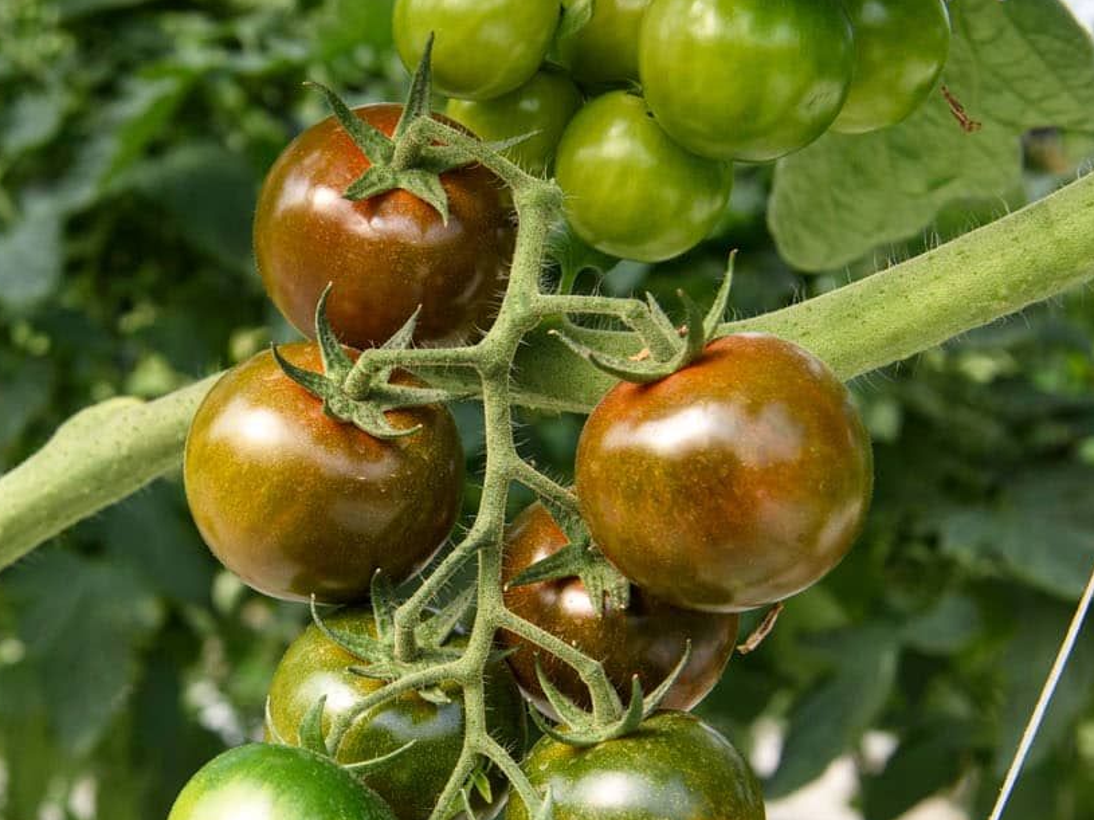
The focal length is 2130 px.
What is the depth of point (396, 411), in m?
0.317
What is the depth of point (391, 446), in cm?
31.5
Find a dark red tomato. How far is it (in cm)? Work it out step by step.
Location: (728, 477)
Edges: (584, 518), (865, 435)
Size in pixels = √((865 − 584)² + (518 − 435)²) = 293 px
Actual size ≈ 4.0 cm
Depth = focal length × actual size / size in pixels = 2130 × 4.0 / 293 = 29.1 cm
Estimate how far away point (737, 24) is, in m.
0.326
